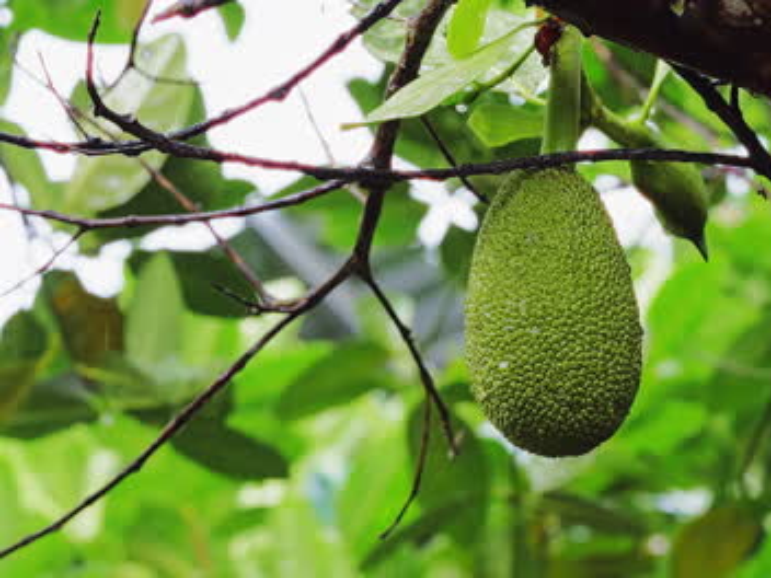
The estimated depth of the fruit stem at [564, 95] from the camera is 178 cm.
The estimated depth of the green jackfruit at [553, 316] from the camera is 166 cm.
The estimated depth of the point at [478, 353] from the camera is 169 cm.
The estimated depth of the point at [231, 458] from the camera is 233 cm.
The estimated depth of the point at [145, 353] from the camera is 241 cm.
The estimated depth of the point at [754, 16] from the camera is 146 cm.
